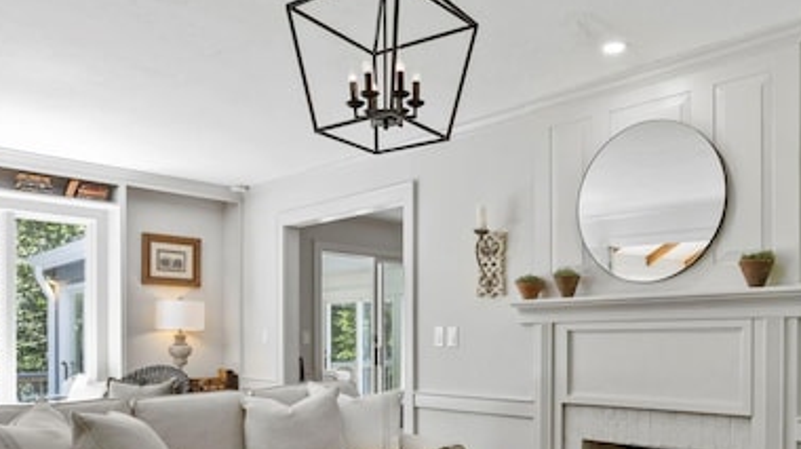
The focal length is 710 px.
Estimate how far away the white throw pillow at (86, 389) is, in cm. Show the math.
Edge pixels: (67, 388), (107, 385)
Real span: about 29.8 cm
Span in the image = sqrt((107 - 67)^2 + (388 - 385)^2) = 40 px
Distance from the camera = focal length * real span / span in the image = 710 * 29.8 / 40 = 529.0 cm
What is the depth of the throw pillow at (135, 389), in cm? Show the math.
Edge pixels: (106, 389), (172, 390)
Real span: about 31.3 cm
Span in the image = sqrt((172 - 106)^2 + (390 - 389)^2) = 66 px
Distance from the camera = focal length * real span / span in the image = 710 * 31.3 / 66 = 336.7 cm
